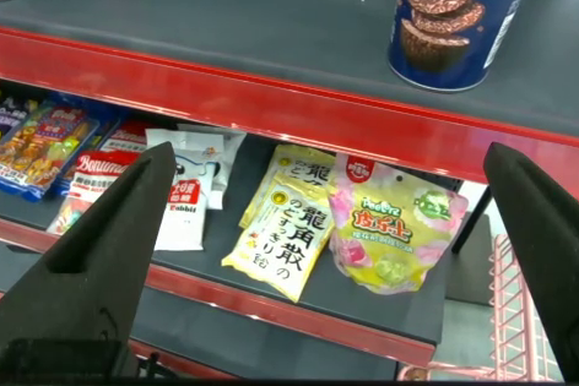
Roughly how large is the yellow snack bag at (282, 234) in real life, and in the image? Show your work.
Real size ≈ 18.5 cm
Endpoints: (260, 280), (309, 182)
Size in the image = √((309 - 260)² + (280 - 182)²) = 110 px
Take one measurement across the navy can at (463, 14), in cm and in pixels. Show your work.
Real size ≈ 6.5 cm
Endpoints: (397, 1), (509, 24)
Size in the image = √((509 - 397)² + (24 - 1)²) = 114 px
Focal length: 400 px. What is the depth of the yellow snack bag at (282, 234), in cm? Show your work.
Distance = focal length × real size / size in the image = 400 × 18.5 / 110 = 67.3 cm
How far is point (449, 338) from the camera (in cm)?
103.7
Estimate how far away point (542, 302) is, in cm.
9.3
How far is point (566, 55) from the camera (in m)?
0.286
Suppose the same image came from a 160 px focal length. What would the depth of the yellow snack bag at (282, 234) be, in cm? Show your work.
Distance = focal length × real size / size in the image = 160 × 18.5 / 110 = 26.9 cm
